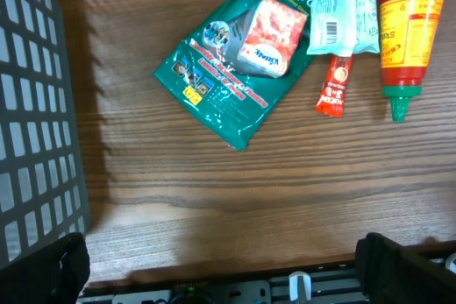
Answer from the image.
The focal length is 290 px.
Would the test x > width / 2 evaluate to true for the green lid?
Yes.
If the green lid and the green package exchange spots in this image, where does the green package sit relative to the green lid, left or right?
Right.
